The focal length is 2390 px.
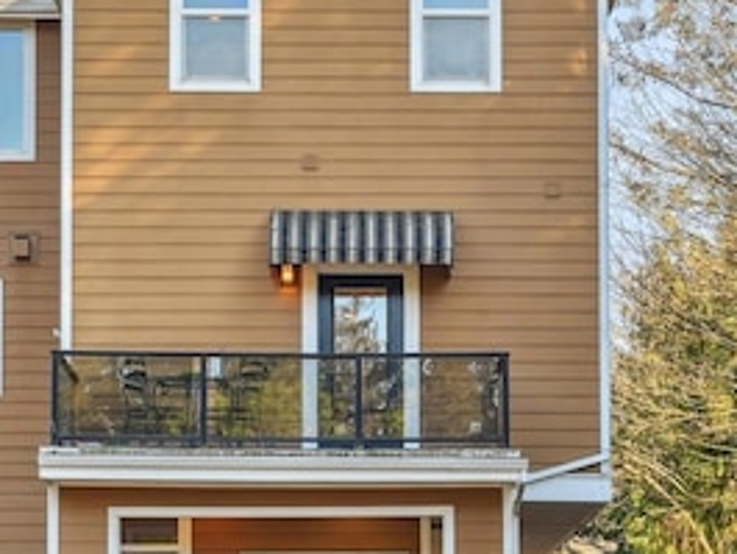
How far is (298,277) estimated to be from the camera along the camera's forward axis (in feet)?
80.1

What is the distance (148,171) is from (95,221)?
739 millimetres

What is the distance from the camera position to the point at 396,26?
2455 centimetres

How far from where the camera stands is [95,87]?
24348mm

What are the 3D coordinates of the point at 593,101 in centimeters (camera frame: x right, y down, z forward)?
(229, -178, 2437)

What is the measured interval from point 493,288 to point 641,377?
375 inches

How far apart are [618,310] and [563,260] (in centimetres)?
907

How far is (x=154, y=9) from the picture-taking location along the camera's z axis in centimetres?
2446

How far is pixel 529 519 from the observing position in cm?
2597

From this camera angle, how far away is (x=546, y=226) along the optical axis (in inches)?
958

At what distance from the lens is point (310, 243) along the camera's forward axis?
78.5 feet

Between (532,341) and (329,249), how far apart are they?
90.3 inches

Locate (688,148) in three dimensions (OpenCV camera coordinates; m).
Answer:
(3.75, -1.50, 28.12)

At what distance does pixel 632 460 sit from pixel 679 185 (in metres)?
8.44

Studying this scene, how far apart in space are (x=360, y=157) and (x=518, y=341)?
247 cm

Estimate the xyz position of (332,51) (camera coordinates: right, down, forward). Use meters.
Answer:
(-0.37, -2.30, 24.53)

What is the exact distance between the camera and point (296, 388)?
23.4 metres

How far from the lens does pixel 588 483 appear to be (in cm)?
2405
